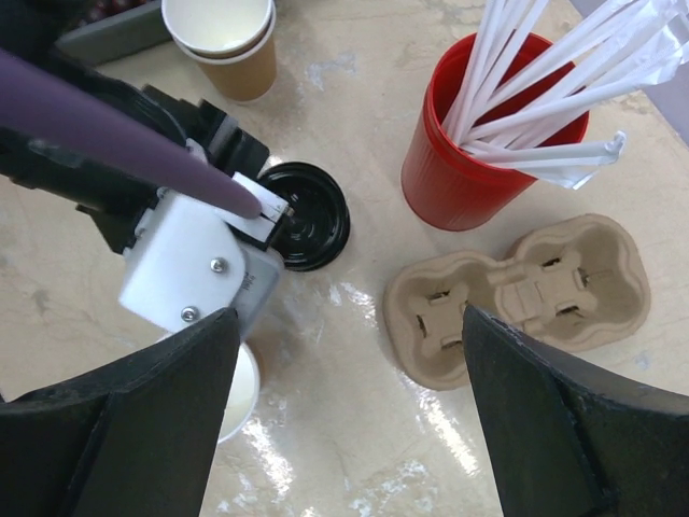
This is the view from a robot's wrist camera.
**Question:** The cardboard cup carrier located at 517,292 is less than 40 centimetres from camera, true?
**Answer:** yes

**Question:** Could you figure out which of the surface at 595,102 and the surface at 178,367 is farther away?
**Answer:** Of the pair the surface at 595,102 and the surface at 178,367, the one farther out is the surface at 595,102.

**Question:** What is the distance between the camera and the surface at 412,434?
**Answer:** Along the camera's viewing axis, the surface at 412,434 is 38.8 centimetres out.

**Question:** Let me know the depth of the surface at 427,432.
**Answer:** The surface at 427,432 sits 38.8 centimetres from the camera.

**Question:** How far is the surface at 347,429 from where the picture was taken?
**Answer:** The depth of the surface at 347,429 is 38.8 centimetres.

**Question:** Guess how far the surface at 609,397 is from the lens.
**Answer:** The surface at 609,397 appears at a camera distance of 7.0 centimetres.

